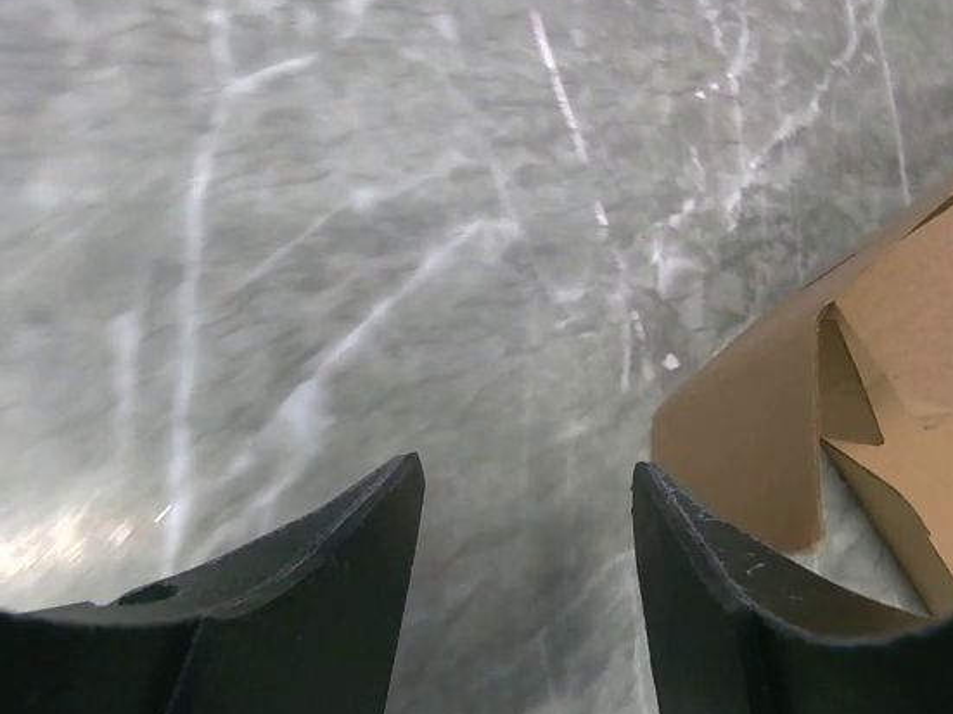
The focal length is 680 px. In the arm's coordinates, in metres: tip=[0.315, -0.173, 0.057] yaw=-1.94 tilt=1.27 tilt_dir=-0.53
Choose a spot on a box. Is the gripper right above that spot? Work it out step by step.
Box: at (940, 360)
Going straight down, the gripper lands at: (459, 506)
Offset right in the picture ≈ 0.098 m
Offset up in the picture ≈ 0.033 m
Picture right, in the arm's axes = (cos(yaw), sin(yaw)) = (cos(-1.94), sin(-1.94)) = (-0.361, -0.933)
Picture up, in the arm's axes = (-sin(yaw), cos(yaw)) = (0.933, -0.361)
Move = offset right × picture right + offset up × picture up = 0.098 × (-0.361, -0.933) + 0.033 × (0.933, -0.361) = (-0.005, -0.103) m
Goal = tip + move = (0.315, -0.173) + (-0.005, -0.103) = (0.310, -0.276) m
Length of the move = √((-0.005)² + (-0.103)²) = 0.103 m
Lined up (within 0.02 m)? 0.103 ≥ 0.02, so no
